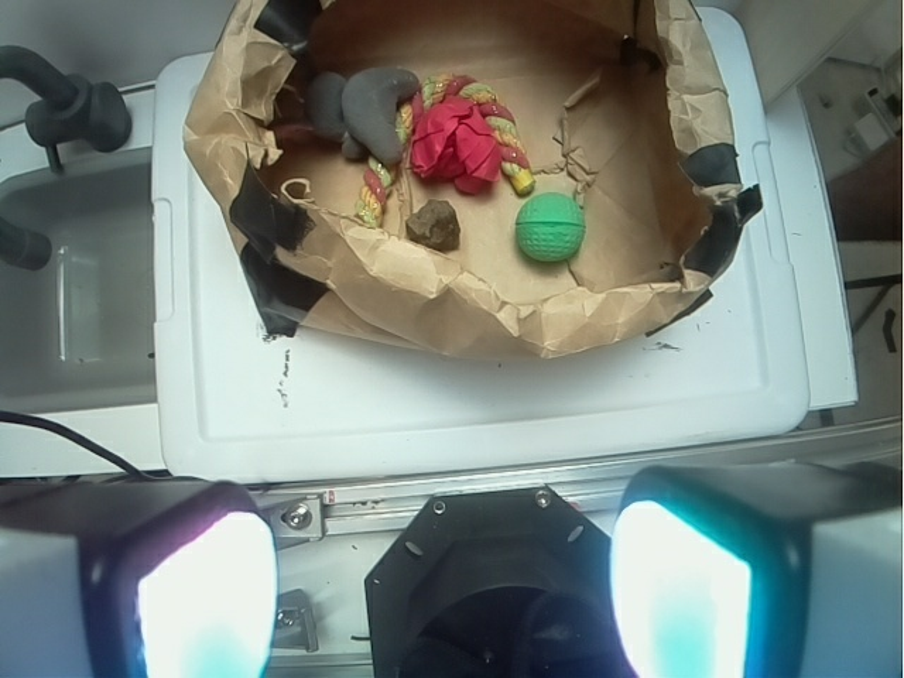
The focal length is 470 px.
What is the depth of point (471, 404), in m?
0.276
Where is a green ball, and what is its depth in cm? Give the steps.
Pixel: (550, 228)
Endpoints: (514, 226), (585, 226)
Apparent size = 585 - 514 = 71 px
Actual size: about 3.9 cm
Distance from the camera = focal length * actual size / apparent size = 470 * 3.9 / 71 = 25.8 cm
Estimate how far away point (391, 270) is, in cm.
18.1
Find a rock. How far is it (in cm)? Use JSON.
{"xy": [435, 223], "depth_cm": 26.5}
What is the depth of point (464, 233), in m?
0.288
